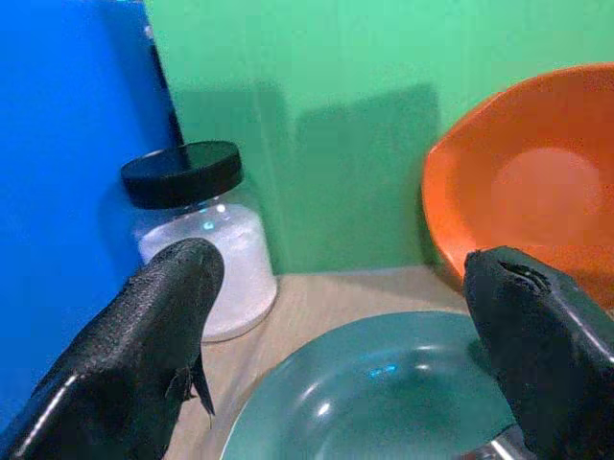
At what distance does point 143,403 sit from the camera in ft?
0.207

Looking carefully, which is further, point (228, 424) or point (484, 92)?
point (484, 92)

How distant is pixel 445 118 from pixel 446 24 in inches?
2.89

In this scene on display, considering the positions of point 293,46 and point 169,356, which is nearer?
point 169,356

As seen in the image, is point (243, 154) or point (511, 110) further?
point (243, 154)

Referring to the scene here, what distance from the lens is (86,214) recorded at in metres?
0.300

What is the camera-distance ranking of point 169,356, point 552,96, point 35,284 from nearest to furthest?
point 169,356
point 35,284
point 552,96

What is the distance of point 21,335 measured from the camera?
245mm

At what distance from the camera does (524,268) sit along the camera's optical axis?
0.078 metres

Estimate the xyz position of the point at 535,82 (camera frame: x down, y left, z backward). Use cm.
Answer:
(-11.4, -17.3, -29.6)

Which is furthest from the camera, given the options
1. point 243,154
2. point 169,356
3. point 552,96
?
point 243,154

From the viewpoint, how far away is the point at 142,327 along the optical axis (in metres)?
0.064

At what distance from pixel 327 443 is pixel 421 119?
26.3 centimetres

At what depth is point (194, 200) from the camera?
0.283 meters

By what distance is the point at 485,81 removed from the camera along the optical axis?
321mm

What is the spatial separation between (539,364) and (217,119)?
13.16 inches

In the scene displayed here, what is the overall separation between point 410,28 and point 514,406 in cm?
30.4

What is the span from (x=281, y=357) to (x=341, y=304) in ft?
0.268

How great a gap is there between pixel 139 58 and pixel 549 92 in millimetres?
358

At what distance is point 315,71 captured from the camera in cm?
32.7

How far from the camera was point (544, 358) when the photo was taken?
67 mm

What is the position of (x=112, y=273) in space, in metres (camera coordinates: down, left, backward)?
(0.035, 0.162, -0.319)

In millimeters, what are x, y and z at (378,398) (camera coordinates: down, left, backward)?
(110, -45, -257)
